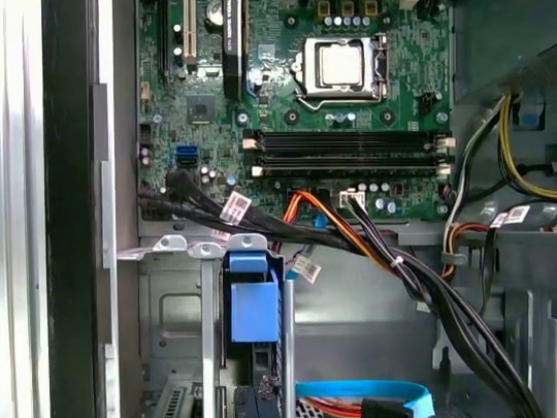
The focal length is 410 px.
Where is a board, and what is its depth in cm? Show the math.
Pixel: (185, 105)
Edge pixels: (141, 104), (451, 106)
Apparent size = sqrt((451 - 141)^2 + (106 - 104)^2) = 310 px
Actual size: about 24.3 cm
Distance = focal length * actual size / apparent size = 410 * 24.3 / 310 = 32.1 cm
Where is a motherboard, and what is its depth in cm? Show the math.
Pixel: (276, 94)
Edge pixels: (139, 105), (451, 105)
Apparent size = 451 - 139 = 312 px
Actual size: about 24.4 cm
Distance = focal length * actual size / apparent size = 410 * 24.4 / 312 = 32.1 cm
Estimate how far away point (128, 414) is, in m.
0.26
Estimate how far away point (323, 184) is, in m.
0.31
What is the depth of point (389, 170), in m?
0.31
